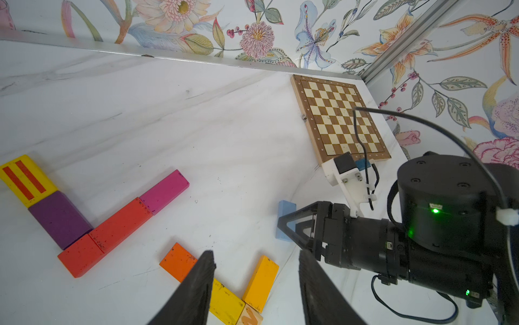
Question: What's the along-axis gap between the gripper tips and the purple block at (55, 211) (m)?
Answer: about 0.096 m

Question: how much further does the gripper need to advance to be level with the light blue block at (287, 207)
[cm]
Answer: about 18.6 cm

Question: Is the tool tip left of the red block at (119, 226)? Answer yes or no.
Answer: no

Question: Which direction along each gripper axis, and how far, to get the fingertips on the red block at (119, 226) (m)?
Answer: left by 0.167 m, then down by 0.081 m, then forward by 0.101 m

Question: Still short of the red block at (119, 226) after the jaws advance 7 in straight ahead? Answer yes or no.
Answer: no

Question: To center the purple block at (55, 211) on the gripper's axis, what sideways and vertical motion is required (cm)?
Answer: left by 23.0 cm, then down by 5.6 cm

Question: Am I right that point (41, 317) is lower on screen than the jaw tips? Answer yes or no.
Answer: yes

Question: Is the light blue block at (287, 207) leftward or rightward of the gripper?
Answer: right

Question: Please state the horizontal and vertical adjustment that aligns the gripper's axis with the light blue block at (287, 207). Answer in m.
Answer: right by 0.053 m, then down by 0.126 m

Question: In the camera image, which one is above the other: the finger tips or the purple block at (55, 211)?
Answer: the purple block at (55, 211)

